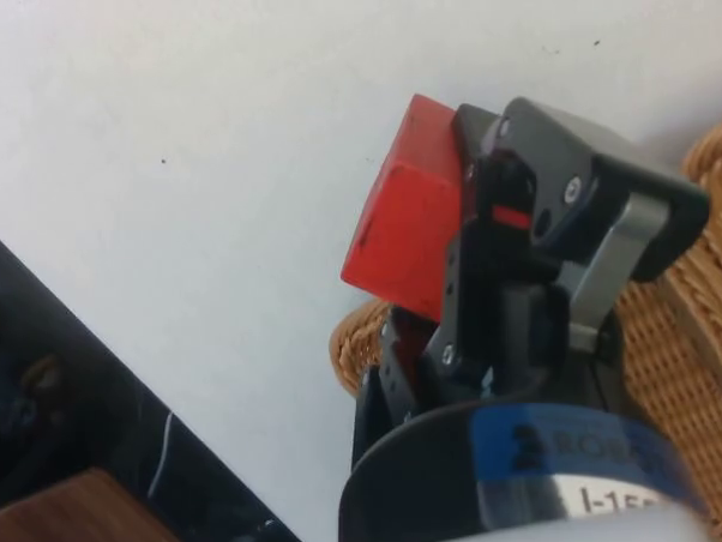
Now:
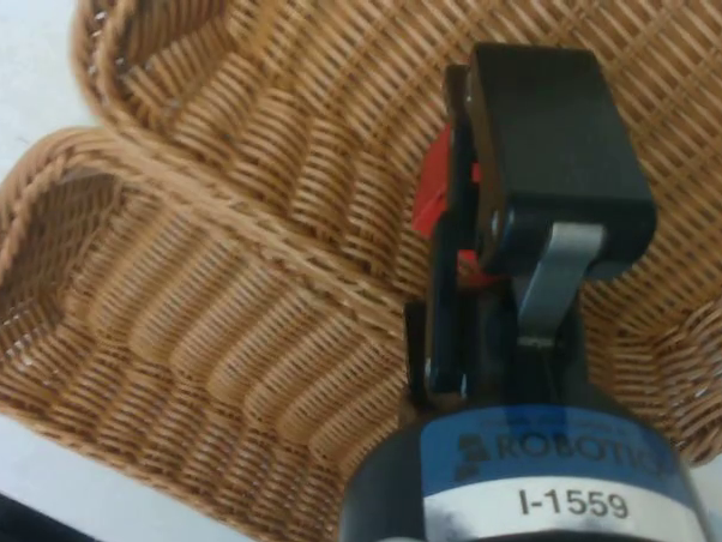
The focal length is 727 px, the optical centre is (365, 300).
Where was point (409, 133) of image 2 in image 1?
out of view
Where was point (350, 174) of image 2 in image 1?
out of view
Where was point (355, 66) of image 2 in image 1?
out of view
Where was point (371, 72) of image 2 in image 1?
out of view
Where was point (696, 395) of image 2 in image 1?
out of view
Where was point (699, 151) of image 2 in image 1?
out of view
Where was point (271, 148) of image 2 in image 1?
out of view
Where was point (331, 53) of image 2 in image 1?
out of view
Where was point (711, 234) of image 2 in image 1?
out of view
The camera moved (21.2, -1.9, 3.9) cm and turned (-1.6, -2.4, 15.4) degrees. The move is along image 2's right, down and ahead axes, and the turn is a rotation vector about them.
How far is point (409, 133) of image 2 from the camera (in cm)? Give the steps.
Match in image 1: out of view, so can't triangulate
Estimated depth ≈ 29.4 cm
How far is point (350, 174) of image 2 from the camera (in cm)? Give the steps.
Match in image 1: out of view, so can't triangulate
Estimated depth ≈ 29.3 cm
